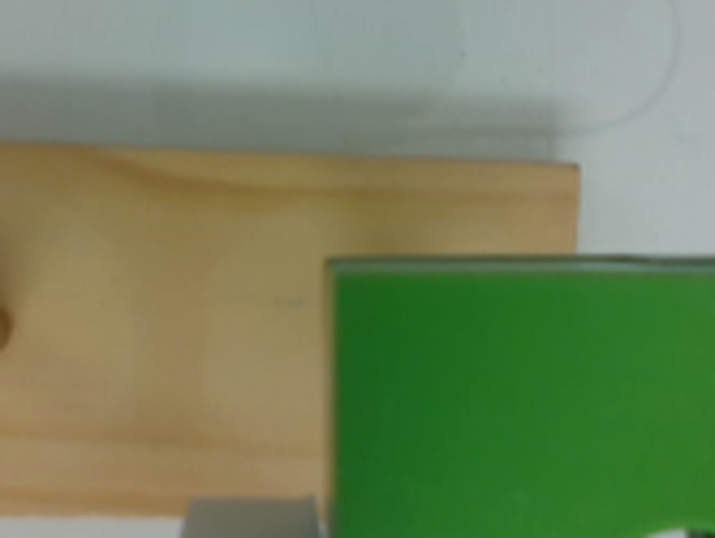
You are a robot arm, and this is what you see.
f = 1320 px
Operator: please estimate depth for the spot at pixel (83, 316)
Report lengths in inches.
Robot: 12.1 inches
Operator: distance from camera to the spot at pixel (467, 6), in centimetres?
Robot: 32.7 centimetres
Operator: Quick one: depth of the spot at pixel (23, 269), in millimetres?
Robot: 305 millimetres
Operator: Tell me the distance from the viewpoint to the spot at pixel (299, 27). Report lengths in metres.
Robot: 0.324 metres
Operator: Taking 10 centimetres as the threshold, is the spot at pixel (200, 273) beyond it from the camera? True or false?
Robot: true
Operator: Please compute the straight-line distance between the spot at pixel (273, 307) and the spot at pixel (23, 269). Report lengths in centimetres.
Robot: 5.9 centimetres
